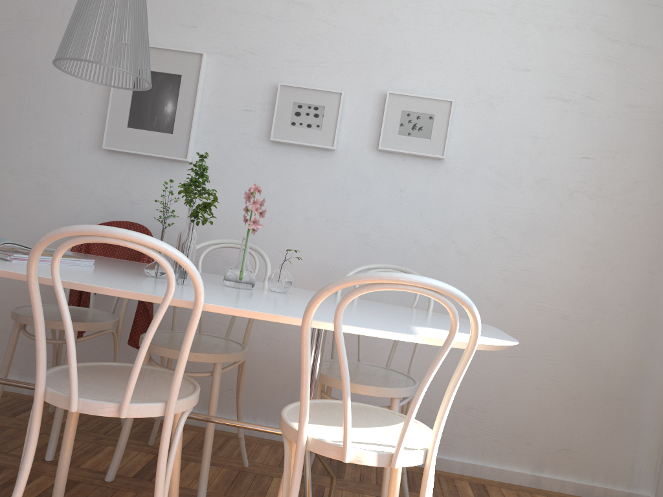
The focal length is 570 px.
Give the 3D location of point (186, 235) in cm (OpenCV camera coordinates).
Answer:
(-46, -7, 183)

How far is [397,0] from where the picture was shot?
8.89 feet

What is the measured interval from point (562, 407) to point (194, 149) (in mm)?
2125

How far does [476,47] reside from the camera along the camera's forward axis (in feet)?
8.80

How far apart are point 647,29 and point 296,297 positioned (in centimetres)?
209

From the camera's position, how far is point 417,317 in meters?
1.83

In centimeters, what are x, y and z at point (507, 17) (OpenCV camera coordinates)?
(82, -112, 267)

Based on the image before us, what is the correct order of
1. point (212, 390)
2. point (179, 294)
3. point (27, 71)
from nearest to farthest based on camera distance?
1. point (179, 294)
2. point (212, 390)
3. point (27, 71)

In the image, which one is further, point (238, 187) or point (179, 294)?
point (238, 187)

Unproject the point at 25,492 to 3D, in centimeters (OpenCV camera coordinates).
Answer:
(-100, 77, 188)

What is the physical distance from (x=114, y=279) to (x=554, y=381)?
203cm

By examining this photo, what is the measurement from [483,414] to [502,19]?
1844 millimetres

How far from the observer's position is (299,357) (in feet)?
9.03

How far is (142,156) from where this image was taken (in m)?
2.81

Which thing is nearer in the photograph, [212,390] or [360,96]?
[212,390]

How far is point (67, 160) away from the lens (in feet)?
9.30

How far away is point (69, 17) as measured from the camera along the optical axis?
2832 millimetres

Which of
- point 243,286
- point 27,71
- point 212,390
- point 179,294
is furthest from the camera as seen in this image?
point 27,71

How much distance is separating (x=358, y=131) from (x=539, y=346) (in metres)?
1.32

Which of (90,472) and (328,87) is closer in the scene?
(90,472)

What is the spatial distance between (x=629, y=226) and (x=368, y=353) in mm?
1338

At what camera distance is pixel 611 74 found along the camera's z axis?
8.65ft

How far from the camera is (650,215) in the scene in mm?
2626
